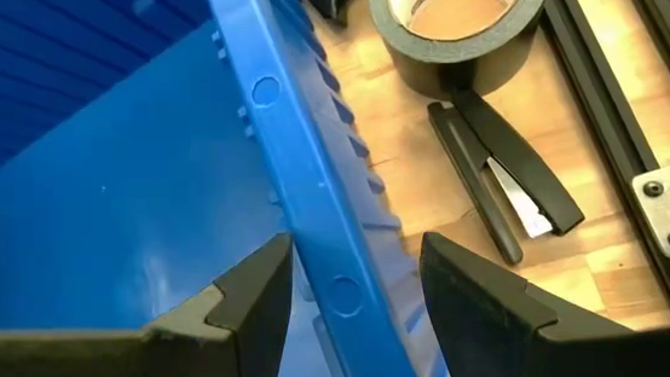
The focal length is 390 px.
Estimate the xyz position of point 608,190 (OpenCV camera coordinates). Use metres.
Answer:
(0.183, 0.001, 0.264)

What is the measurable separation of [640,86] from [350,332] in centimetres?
27.7

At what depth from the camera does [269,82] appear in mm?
113

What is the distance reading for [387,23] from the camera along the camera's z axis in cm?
26.1

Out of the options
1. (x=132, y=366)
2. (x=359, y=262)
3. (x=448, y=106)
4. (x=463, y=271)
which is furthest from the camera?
(x=448, y=106)

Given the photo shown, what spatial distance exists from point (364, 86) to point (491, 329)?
0.283 m

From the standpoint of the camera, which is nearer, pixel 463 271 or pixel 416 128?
pixel 463 271

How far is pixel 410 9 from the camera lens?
11.92 inches

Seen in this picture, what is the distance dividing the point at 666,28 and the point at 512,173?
12.9 cm

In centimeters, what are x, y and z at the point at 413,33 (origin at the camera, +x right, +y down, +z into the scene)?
(5.0, -10.0, 25.1)

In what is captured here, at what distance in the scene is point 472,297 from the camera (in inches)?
3.00

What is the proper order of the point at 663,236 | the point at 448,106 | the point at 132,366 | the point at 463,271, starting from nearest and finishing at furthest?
1. the point at 132,366
2. the point at 463,271
3. the point at 663,236
4. the point at 448,106

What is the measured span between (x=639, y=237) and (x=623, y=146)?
0.195ft

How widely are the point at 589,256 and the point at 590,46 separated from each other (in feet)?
0.461

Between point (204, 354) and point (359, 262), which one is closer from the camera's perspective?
point (204, 354)

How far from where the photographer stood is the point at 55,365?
33 mm

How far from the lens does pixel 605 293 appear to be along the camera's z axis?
0.258 m

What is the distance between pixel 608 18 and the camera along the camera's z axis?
0.893ft

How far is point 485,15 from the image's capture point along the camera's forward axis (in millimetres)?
302

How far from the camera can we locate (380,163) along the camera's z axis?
12.54 inches

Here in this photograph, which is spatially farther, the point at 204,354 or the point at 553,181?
the point at 553,181

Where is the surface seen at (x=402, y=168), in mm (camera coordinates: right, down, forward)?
(53, -16, 313)
